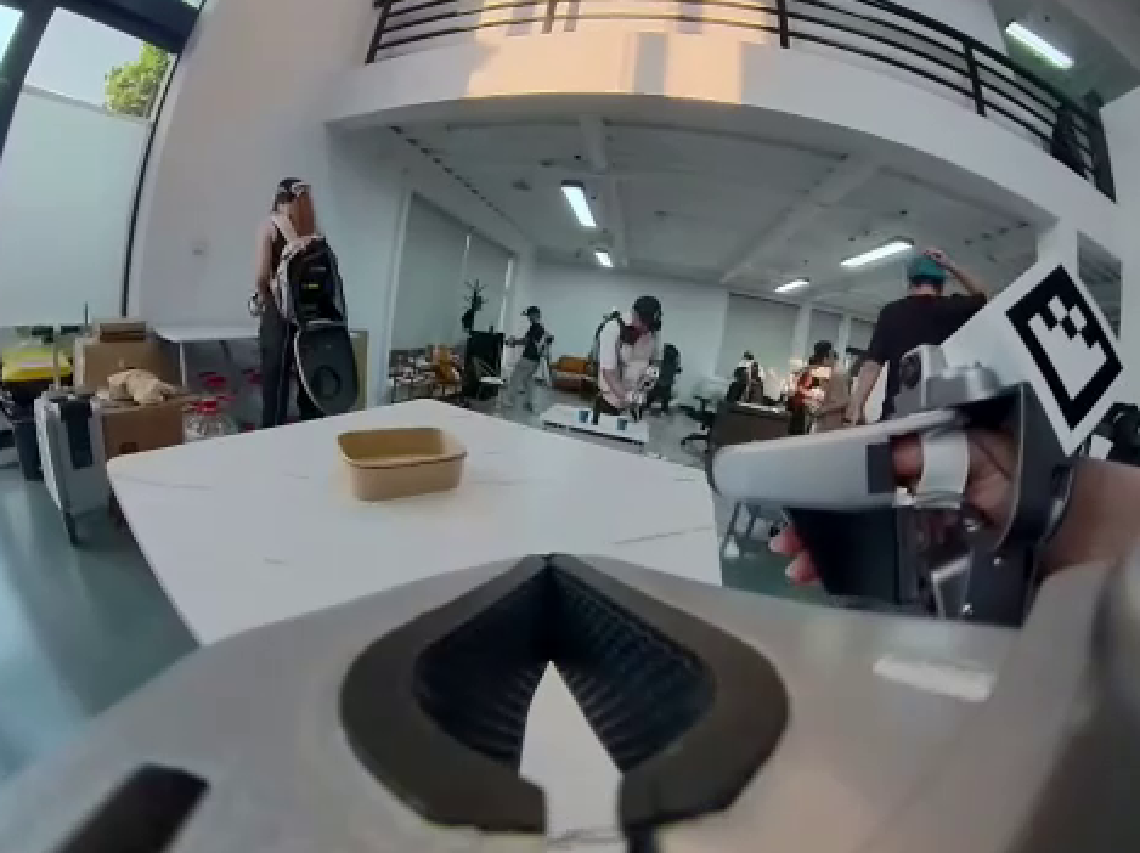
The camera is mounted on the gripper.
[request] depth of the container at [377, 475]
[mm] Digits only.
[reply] 404
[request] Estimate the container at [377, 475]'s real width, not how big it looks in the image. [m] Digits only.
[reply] 0.142
